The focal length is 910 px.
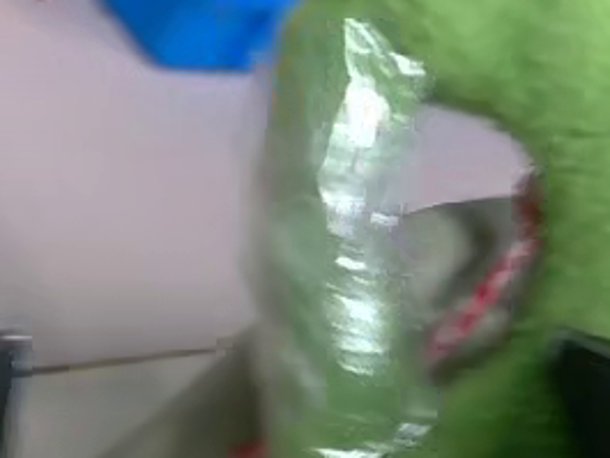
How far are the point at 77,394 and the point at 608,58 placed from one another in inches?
8.10

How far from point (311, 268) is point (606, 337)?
34mm

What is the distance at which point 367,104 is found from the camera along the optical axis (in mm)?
107

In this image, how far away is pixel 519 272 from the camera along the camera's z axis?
0.119 meters

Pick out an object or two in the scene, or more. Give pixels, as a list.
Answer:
- small lime-green fuzzy ring keychain [493, 270]

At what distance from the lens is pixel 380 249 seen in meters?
0.112

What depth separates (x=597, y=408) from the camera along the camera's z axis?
97mm

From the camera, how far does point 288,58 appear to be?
110 millimetres

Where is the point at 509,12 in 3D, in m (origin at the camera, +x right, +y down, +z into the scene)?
(0.024, -0.025, 0.113)

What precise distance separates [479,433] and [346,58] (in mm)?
47

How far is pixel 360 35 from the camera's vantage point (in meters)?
0.107

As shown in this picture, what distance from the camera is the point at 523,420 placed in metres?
0.105

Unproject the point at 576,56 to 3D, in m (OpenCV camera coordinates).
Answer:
(0.032, -0.020, 0.113)

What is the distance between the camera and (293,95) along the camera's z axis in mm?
108
